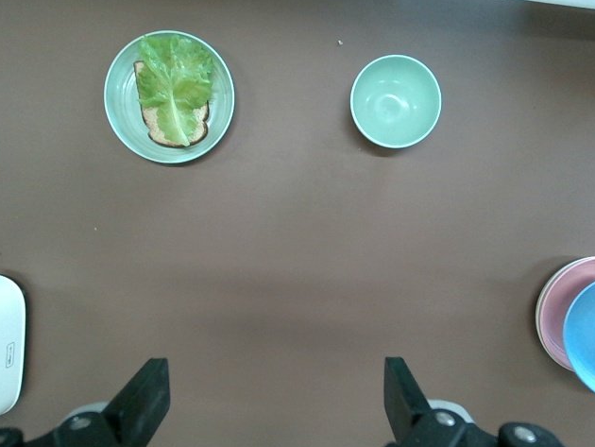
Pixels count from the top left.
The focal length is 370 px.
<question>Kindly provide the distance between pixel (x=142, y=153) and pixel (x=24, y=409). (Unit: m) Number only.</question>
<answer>0.477</answer>
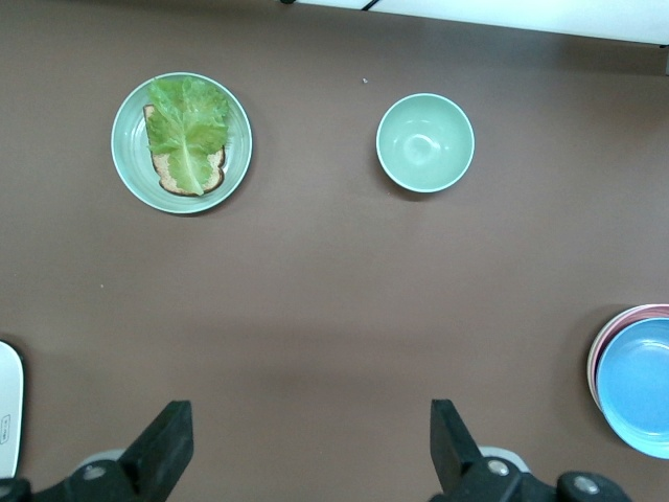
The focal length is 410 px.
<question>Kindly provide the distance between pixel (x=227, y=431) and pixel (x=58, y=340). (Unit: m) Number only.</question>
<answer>0.287</answer>
